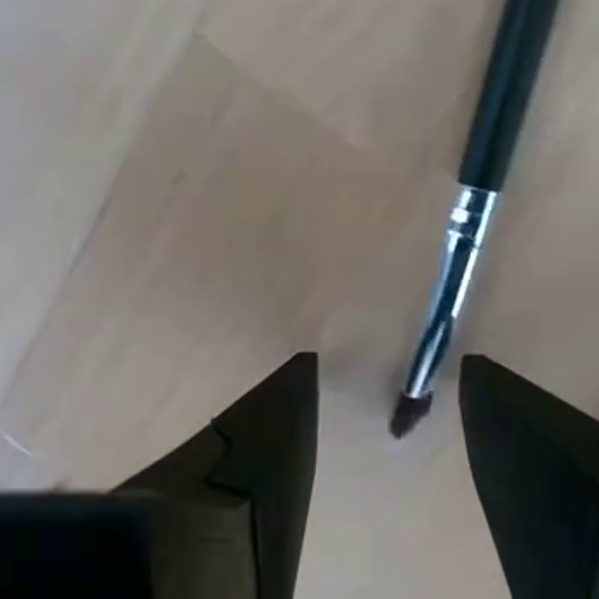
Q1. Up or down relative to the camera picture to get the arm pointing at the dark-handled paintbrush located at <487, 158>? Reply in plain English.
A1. In image space, the end effector points at the dark-handled paintbrush located at <487, 158> after moving up.

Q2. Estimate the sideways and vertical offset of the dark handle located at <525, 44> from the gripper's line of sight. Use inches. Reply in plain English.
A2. To line the gripper up with the dark handle located at <525, 44>, it should move 0.7 in to the right and 2.3 in up.

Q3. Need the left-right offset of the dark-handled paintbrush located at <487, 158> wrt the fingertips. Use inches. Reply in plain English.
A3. The left/right displacement of the dark-handled paintbrush located at <487, 158> relative to the tool tip is 0.5 in to the right.

